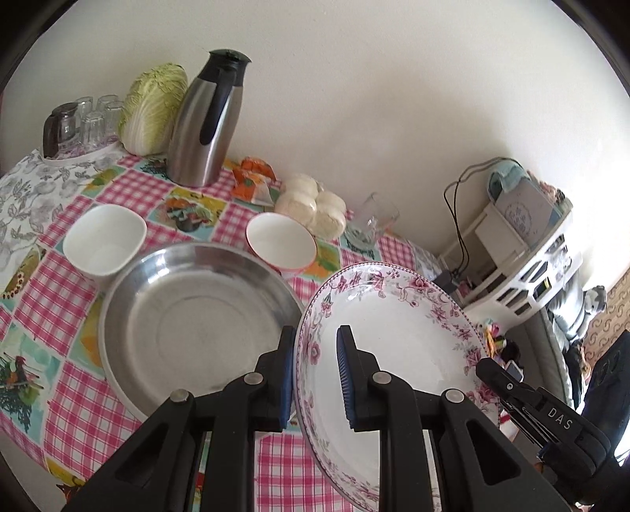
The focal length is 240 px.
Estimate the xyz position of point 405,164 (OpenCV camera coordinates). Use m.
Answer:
(0.252, -0.291, 0.586)

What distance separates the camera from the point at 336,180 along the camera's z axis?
0.629 meters

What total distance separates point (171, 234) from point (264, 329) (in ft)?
0.694

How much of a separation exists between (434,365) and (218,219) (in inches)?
15.36

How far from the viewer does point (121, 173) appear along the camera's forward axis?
0.342m

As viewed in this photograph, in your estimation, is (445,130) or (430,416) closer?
(430,416)

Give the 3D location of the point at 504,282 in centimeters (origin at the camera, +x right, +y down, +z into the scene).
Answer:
(50.4, 3.2, 49.2)

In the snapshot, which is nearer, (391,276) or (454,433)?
(454,433)

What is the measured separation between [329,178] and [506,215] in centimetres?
55.9

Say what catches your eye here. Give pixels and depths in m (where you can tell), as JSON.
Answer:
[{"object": "white square bowl", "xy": [102, 240]}, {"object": "white rack", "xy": [524, 244]}, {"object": "steel thermos jug", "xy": [209, 122], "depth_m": 0.295}, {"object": "red-patterned bowl", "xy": [282, 240], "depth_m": 0.404}, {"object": "cabbage", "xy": [154, 106], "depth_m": 0.303}, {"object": "large steel basin", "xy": [197, 315], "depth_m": 0.252}]

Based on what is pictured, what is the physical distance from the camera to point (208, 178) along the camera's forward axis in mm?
432

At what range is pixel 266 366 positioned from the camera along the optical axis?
0.287ft

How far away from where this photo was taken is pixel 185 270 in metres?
0.272

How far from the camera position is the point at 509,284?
19.19 inches

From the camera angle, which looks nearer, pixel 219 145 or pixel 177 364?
pixel 177 364

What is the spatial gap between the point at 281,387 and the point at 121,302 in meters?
0.223

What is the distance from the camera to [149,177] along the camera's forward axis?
37.6 centimetres

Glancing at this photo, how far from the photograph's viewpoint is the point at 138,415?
0.429 ft
